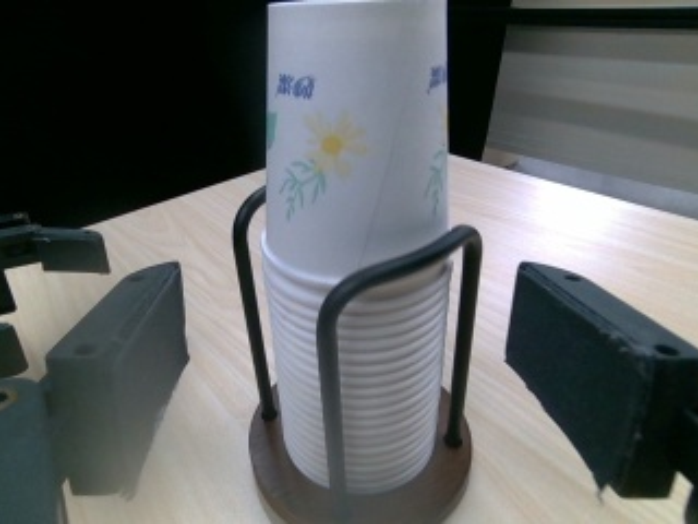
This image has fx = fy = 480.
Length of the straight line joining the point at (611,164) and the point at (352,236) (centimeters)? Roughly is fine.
158cm

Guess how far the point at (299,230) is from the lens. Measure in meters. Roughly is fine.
0.15m

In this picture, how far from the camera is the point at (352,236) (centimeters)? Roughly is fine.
15cm

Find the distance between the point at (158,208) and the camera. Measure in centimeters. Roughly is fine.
49cm

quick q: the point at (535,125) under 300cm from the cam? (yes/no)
yes

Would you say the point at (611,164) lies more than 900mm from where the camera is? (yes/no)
yes

